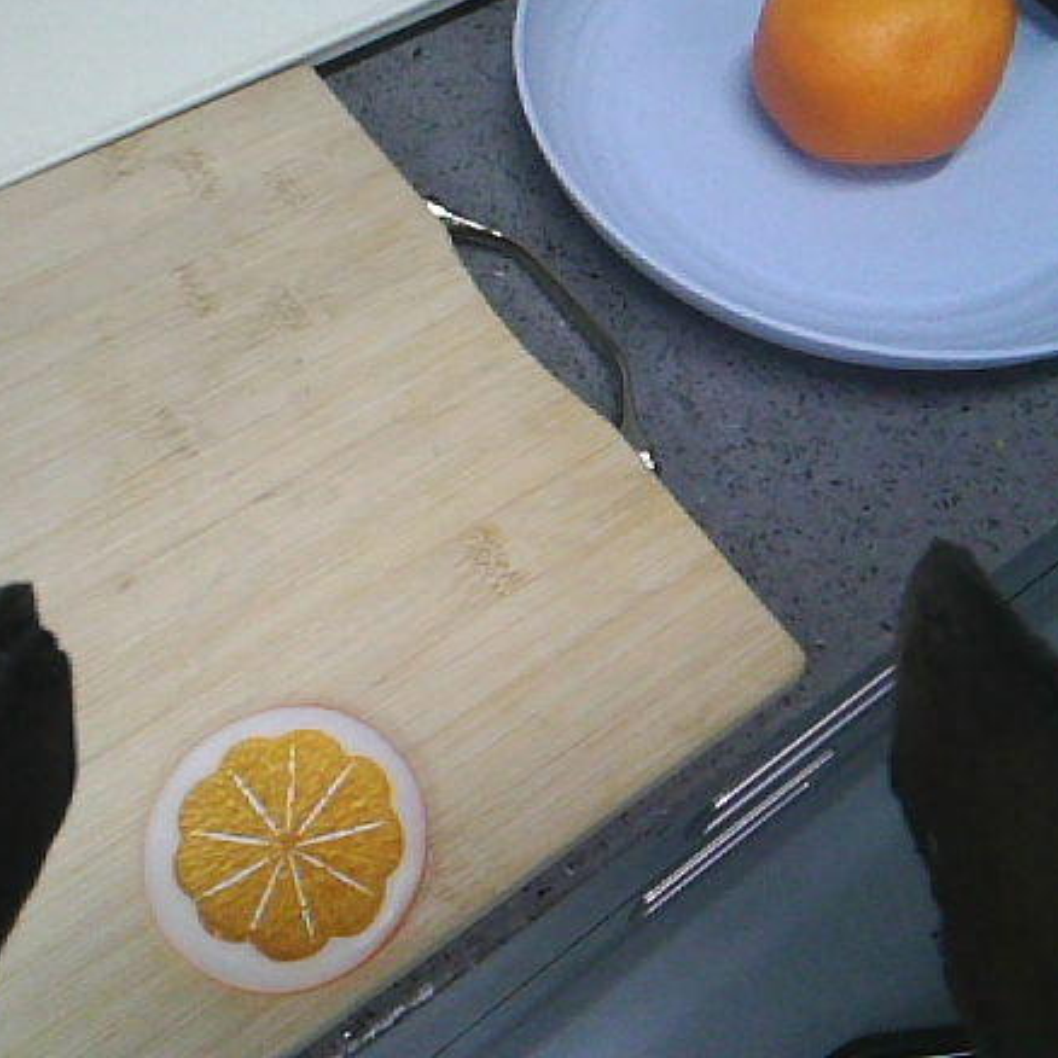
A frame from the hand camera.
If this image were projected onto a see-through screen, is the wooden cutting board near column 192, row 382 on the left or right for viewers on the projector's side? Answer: Left
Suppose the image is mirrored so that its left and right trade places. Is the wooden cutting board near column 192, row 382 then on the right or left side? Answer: Right
